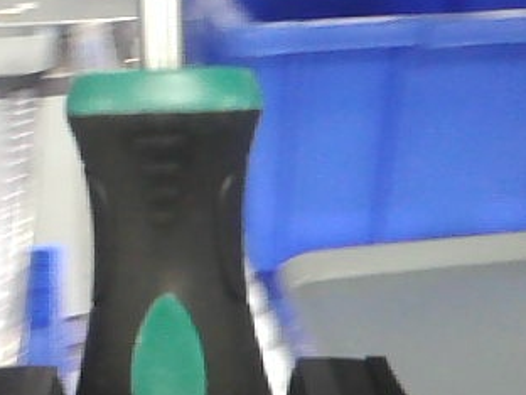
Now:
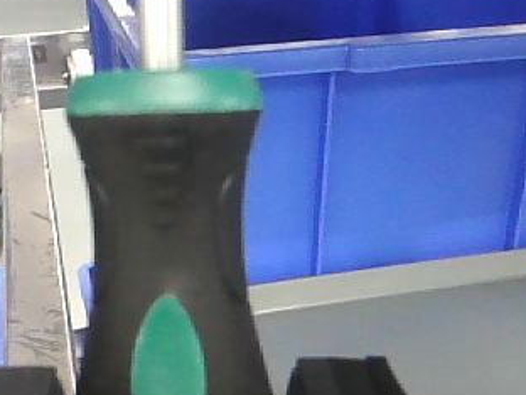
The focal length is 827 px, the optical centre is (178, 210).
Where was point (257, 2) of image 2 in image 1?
out of view
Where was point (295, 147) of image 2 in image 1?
[363, 118]
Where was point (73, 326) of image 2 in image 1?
hidden
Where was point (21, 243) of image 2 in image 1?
hidden
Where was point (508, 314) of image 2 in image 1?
out of view
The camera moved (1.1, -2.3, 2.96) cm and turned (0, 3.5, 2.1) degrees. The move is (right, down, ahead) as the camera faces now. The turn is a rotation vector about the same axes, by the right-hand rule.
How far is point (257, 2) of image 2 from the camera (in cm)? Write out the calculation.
Same point in image 1: out of view, so can't triangulate
Estimated depth ≈ 90.8 cm
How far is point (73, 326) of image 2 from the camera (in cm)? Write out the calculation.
Same point in image 1: hidden, so can't triangulate
Estimated depth ≈ 50.3 cm
